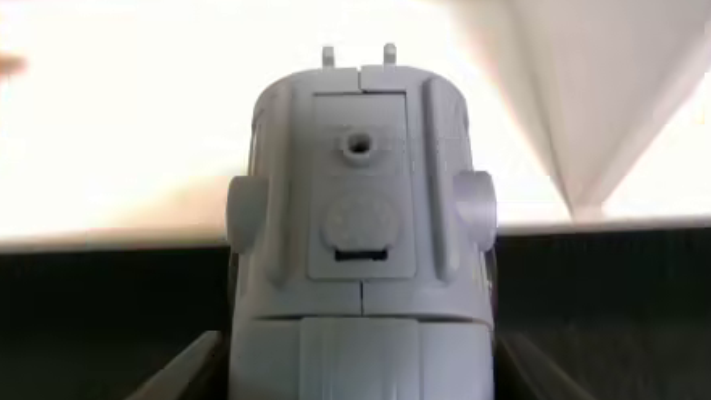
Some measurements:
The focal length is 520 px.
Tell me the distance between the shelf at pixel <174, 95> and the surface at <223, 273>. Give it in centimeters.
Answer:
11.1
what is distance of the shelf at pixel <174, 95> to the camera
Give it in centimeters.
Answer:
25.4
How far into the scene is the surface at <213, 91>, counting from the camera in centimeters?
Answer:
25.6
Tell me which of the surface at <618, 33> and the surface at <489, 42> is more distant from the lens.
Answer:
surface at <489, 42>
